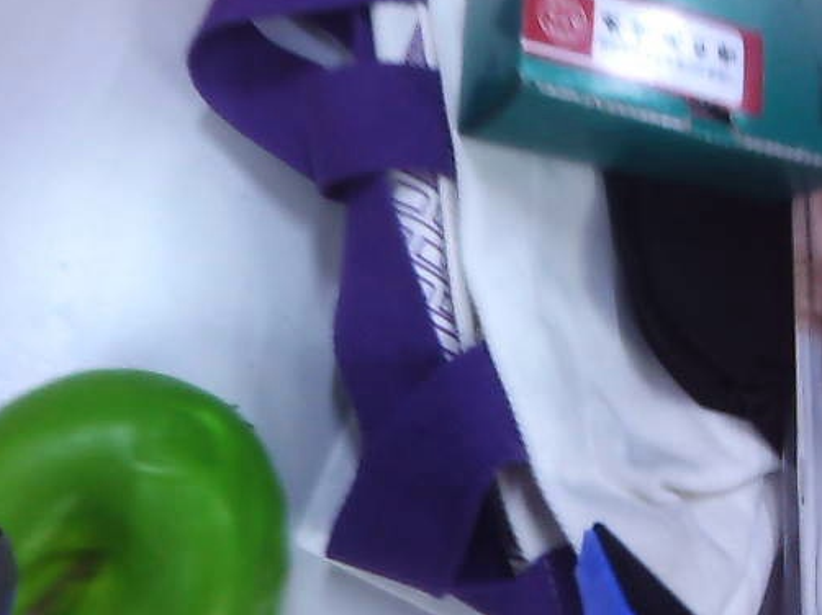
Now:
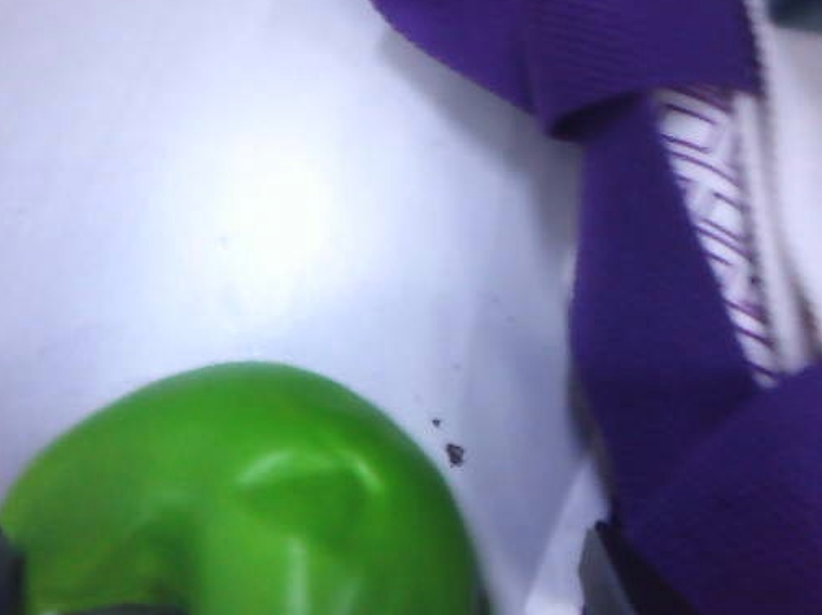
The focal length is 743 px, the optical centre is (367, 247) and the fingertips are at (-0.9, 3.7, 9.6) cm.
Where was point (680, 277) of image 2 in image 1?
[402, 292]
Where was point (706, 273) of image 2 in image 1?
[418, 291]
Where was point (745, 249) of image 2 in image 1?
[442, 275]
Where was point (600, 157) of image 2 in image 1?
[357, 213]
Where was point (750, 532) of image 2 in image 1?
[434, 445]
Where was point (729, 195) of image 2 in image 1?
[433, 240]
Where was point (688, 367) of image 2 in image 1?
[405, 350]
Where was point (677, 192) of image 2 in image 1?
[402, 237]
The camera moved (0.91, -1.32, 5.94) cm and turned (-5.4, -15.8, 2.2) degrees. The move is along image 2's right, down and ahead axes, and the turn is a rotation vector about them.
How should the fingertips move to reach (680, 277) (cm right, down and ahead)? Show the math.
Match in image 1: (402, 292)
Lens distortion: small
Corrected for the turn = (402, 292) rotated by (5.4, 15.8, -2.2) degrees = (616, 216)
Shift in x = 616 - 680 = -64 px
Pixels from centre = 616 - 367 = 249 px
Depth = (focal length * move right - pixels from centre * move ahead) / shift = (743 * 0.91 - 249 * 5.94) / (-64) = (676.13 - 1479.06) / (-64) = -802.93 / (-64) = 12.5 cm
Right of the camera = (x - centre x) * depth / focal length = (680 - 367) * 12.5 / 743 = 5.3 cm
Down from the camera = (y - centre y) * depth / focal length = (277 - 247) * 12.5 / 743 = 0.5 cm
From the fingertips = (right, down, depth) - fingertips = (5.3, 0.5, 12.5) - (-0.9, 3.7, 9.6) = (6.2, -3.2, 2.9) cm
Between the fingers? no
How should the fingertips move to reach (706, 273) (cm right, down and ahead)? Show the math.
Match in image 1: (418, 291)
Lens distortion: small
Corrected for the turn = (418, 291) rotated by (5.4, 15.8, -2.2) degrees = (634, 215)
Shift in x = 634 - 706 = -72 px
Pixels from centre = 634 - 367 = 267 px
Depth = (focal length * move right - pixels from centre * move ahead) / shift = (743 * 0.91 - 267 * 5.94) / (-72) = (676.13 - 1585.98) / (-72) = -909.85 / (-72) = 12.6 cm
Right of the camera = (x - centre x) * depth / focal length = (706 - 367) * 12.6 / 743 = 5.7 cm
Down from the camera = (y - centre y) * depth / focal length = (273 - 247) * 12.6 / 743 = 0.4 cm
From the fingertips = (right, down, depth) - fingertips = (5.7, 0.4, 12.6) - (-0.9, 3.7, 9.6) = (6.6, -3.3, 3.0) cm
Between the fingers? no
